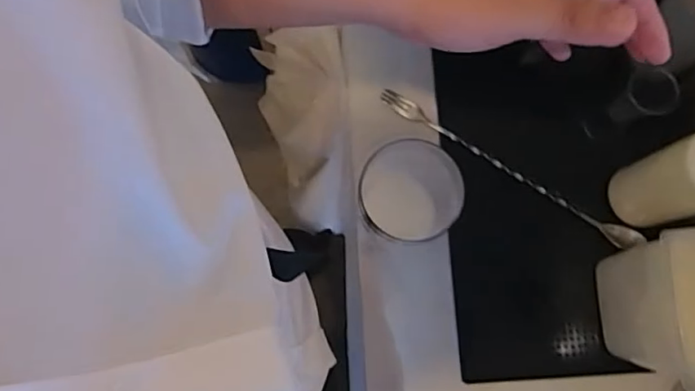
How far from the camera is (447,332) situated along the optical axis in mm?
578

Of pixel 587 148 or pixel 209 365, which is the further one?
pixel 587 148

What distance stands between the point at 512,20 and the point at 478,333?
14.52 inches

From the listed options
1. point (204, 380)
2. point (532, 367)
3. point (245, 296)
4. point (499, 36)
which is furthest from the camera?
point (532, 367)

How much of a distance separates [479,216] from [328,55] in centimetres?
23.9

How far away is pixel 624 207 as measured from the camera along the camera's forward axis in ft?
1.943

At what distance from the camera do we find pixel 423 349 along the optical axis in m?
0.579

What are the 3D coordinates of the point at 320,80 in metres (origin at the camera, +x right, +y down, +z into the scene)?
(-0.031, -0.131, 0.643)

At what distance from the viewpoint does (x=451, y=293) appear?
1.898 ft

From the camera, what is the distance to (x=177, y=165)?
23.1cm

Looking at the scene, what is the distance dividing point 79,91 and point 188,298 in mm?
83

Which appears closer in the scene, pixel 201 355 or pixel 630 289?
pixel 201 355

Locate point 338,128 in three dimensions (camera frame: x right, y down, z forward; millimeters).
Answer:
(-10, -75, 631)

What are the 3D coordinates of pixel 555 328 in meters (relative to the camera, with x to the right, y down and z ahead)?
(0.214, 0.137, 0.584)

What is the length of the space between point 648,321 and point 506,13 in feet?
1.034

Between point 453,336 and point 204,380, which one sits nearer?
point 204,380

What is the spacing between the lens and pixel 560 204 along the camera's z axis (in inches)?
23.77

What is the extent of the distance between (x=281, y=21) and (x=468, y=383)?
39.8 cm

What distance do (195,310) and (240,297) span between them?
0.069ft

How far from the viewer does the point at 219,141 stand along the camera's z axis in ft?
0.840

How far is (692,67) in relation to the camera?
0.546 meters

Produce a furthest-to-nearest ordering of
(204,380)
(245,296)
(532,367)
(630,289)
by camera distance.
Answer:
(532,367), (630,289), (245,296), (204,380)

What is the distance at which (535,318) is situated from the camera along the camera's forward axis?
1.929 feet
